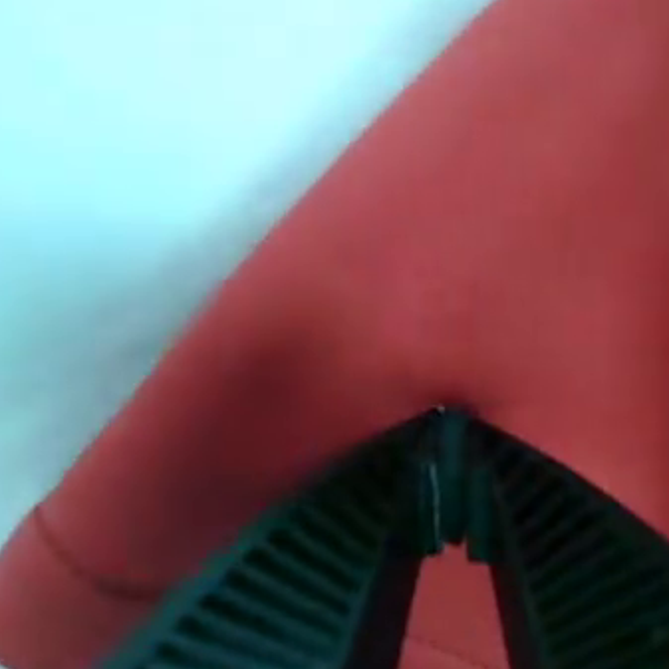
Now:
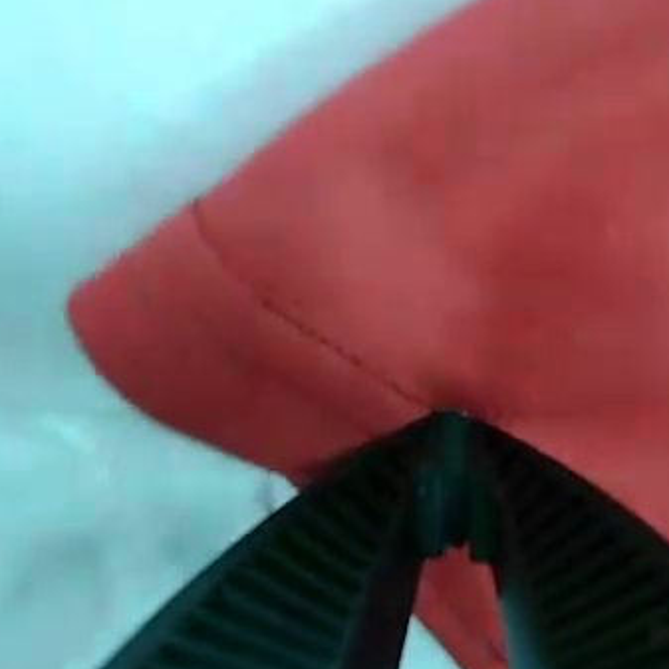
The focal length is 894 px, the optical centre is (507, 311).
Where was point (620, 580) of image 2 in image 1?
on the gripper
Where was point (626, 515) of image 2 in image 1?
on the gripper
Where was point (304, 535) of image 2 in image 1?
on the gripper
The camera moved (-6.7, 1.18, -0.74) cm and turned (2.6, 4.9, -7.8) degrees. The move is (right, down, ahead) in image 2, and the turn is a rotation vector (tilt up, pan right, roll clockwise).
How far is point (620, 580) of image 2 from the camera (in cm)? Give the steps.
Match in image 1: it moves with the camera, so can't triangulate
Depth ~ 9.6 cm
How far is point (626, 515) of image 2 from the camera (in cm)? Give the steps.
Match in image 1: it moves with the camera, so can't triangulate
Depth ~ 10.7 cm
